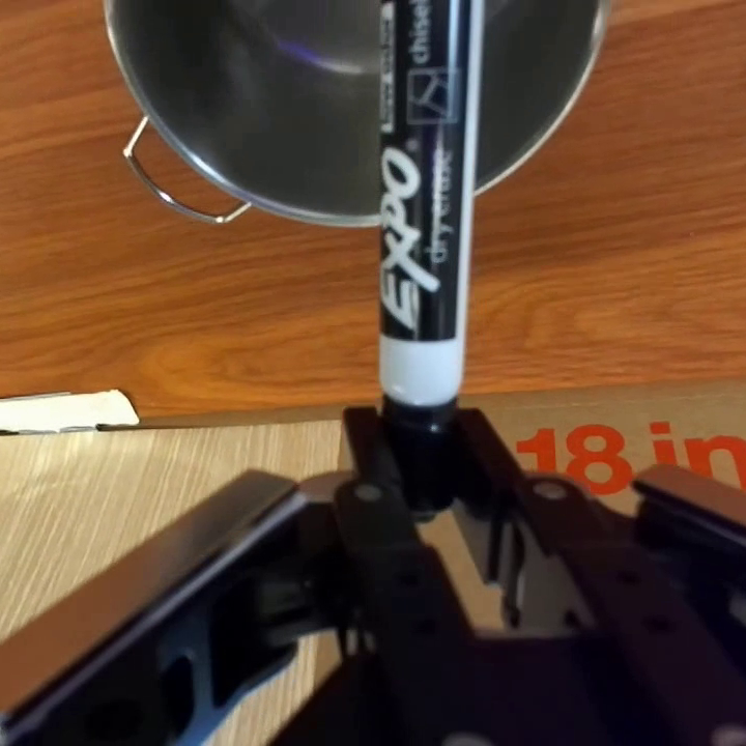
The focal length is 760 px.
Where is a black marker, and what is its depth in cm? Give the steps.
Location: (422, 238)
Edges: (381, 256), (469, 257)
Apparent size = √((469 − 381)² + (257 − 256)²) = 88 px
Actual size ≈ 1.6 cm
Distance from the camera = focal length × actual size / apparent size = 760 × 1.6 / 88 = 13.8 cm
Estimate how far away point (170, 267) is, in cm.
29.8
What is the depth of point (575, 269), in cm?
26.6
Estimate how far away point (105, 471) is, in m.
0.372
